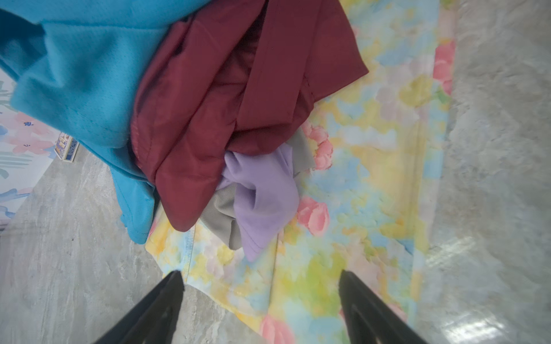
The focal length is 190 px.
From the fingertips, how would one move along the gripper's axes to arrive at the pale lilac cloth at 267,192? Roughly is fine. Travel 0.01 m right, 0.02 m up and 0.05 m forward.
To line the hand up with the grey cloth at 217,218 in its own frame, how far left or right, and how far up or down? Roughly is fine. In the gripper's own frame, pointing the fingers straight at the grey cloth at 217,218 calls for a shift of 0.04 m left and 0.04 m down.
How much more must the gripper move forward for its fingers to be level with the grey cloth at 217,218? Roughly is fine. The grey cloth at 217,218: 0.10 m.
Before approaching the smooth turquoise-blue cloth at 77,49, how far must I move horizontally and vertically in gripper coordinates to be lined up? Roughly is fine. To line the gripper up with the smooth turquoise-blue cloth at 77,49 in its own frame, it should move 0.08 m left and 0.09 m up.
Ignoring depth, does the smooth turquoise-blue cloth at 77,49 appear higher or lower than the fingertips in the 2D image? In the 2D image, the smooth turquoise-blue cloth at 77,49 appears higher than the fingertips.
